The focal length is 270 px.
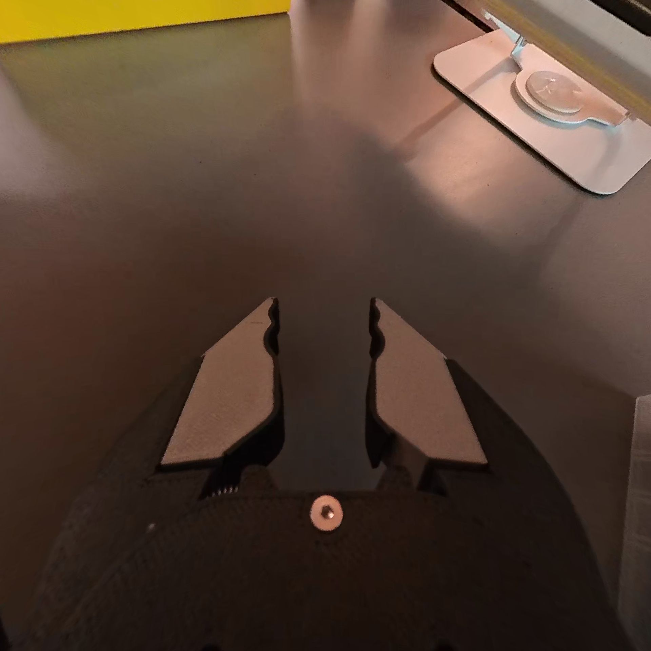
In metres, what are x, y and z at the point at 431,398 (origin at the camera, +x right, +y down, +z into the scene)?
(0.030, 0.021, 0.078)

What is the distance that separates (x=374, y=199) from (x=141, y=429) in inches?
8.22

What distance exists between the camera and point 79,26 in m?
0.230

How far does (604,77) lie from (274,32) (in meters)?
0.285

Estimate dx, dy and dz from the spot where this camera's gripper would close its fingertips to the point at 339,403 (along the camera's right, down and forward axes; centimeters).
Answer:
(0.9, 5.8, 0.2)

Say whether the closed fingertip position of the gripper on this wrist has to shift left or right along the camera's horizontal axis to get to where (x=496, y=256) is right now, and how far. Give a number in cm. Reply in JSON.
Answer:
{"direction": "right", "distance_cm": 13.1}

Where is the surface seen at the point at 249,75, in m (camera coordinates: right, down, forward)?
(-0.069, -0.226, 0.246)

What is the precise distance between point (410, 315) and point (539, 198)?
175 mm

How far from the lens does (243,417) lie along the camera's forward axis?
0.236 ft

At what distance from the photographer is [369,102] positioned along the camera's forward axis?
255 mm

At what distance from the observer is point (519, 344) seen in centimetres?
18.4

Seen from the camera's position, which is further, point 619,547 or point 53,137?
point 53,137

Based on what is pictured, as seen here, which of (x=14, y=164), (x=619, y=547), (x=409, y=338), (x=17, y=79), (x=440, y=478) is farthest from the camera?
(x=17, y=79)

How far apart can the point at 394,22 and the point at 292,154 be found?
251mm

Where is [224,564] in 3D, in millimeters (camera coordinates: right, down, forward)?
(-16, 38, 43)

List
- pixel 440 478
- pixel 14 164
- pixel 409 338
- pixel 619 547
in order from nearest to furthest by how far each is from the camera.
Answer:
1. pixel 440 478
2. pixel 409 338
3. pixel 619 547
4. pixel 14 164

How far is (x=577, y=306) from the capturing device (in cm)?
20.1

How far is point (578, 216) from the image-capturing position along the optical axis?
237mm

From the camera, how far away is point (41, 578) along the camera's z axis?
10.9 centimetres

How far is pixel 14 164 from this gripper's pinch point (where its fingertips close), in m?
0.228

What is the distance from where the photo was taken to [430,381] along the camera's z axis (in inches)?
3.29

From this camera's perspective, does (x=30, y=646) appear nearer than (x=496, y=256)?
Yes

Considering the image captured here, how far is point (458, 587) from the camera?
4.1 centimetres

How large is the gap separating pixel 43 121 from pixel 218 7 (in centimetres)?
19.5

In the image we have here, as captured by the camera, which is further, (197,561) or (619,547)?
(619,547)

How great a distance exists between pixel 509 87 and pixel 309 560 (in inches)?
16.73

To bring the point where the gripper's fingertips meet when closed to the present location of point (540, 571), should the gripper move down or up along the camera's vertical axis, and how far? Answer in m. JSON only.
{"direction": "down", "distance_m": 0.055}
